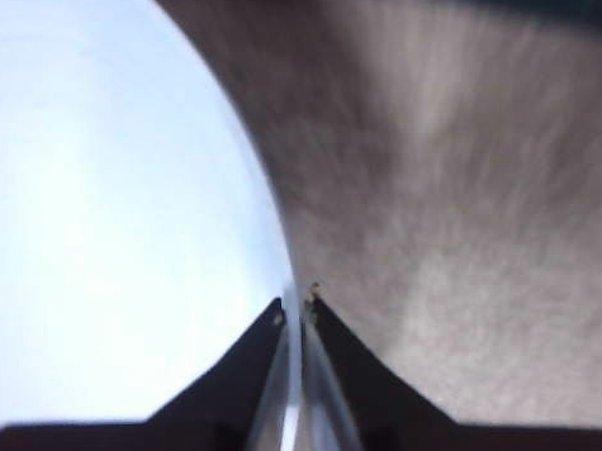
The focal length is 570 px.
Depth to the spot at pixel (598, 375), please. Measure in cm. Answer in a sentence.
The range from the camera to the spot at pixel (598, 375) is 14.5 cm.
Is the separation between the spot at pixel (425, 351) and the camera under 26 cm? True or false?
true
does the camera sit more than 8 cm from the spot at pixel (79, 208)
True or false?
true
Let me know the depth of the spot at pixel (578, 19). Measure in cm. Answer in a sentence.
In camera coordinates, the spot at pixel (578, 19) has a depth of 12.3 cm.
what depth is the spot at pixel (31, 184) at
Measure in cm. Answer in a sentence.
The range from the camera to the spot at pixel (31, 184) is 17.3 cm.
